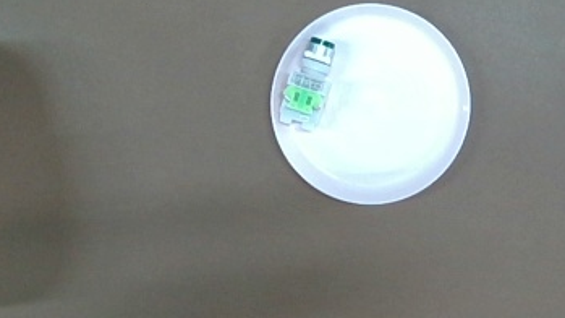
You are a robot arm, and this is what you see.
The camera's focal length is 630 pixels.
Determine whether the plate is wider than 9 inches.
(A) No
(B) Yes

(A) No

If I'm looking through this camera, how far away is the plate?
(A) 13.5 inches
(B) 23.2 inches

(B) 23.2 inches

